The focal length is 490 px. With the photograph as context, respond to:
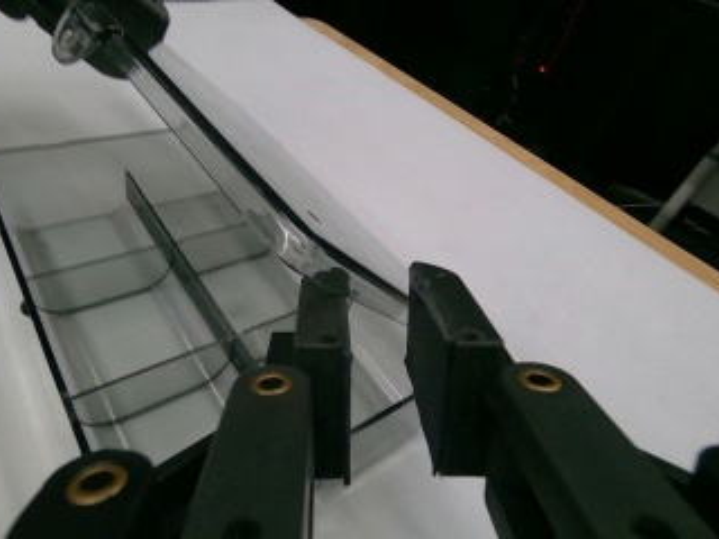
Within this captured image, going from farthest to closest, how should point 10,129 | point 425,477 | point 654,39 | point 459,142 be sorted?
point 654,39 > point 459,142 > point 10,129 > point 425,477

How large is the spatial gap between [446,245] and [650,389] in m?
0.132

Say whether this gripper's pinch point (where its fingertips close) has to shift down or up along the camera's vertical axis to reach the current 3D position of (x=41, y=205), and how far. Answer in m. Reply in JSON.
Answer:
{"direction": "up", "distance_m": 0.039}

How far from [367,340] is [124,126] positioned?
0.726 ft

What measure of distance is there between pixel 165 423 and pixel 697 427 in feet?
0.817

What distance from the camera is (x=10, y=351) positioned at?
0.184 metres

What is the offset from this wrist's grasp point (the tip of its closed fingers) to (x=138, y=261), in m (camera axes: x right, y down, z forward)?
(-0.107, -0.010, 0.111)

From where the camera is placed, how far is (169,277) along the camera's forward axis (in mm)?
226

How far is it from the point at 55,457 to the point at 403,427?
0.421ft

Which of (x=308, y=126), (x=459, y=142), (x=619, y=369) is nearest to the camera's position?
(x=619, y=369)

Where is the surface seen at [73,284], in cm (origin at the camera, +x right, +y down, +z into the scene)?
(-12.7, 0.6, 20.9)

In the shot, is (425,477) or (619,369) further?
(619,369)

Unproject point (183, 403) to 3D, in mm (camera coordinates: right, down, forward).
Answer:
(-68, 52, 185)

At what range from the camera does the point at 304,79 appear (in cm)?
43.8

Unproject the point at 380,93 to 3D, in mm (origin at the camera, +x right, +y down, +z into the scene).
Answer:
(20, -164, 455)

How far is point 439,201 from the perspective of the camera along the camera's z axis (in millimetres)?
341

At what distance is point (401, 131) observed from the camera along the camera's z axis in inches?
15.97

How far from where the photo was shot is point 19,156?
0.217 m

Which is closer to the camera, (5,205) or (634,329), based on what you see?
(5,205)

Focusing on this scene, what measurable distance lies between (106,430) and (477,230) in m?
0.244

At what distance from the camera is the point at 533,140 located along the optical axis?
194.1 cm

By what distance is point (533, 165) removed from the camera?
1.515 feet

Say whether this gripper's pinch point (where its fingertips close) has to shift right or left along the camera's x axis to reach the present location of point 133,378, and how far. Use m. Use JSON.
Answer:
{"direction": "left", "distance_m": 0.090}

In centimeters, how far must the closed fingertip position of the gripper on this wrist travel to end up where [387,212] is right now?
20.9

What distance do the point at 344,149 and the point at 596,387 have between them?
0.749 ft

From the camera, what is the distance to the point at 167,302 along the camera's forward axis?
216mm

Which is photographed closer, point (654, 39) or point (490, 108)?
point (654, 39)
